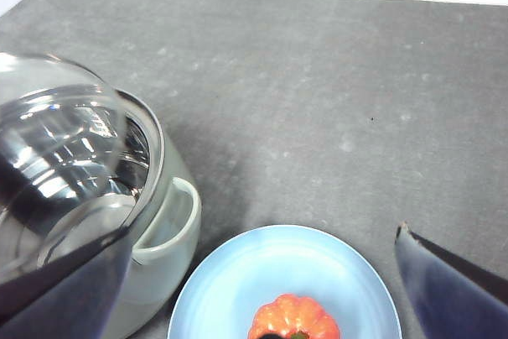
- gap between jaw tips and the lid? Answer in a sentence.
- The distance separating the lid from the fingertips is 353 mm.
- pointing at the blue plate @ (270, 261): required horizontal and vertical move
Answer in a sentence.
- Centering the claw on the blue plate means moving it 6 mm to the right and 158 mm down.
- Along the tool's pointing axis, how far past the tip is the blue plate? Answer in a sentence.
- The forward offset of the blue plate from the gripper's fingertips along the gripper's axis is 205 mm.
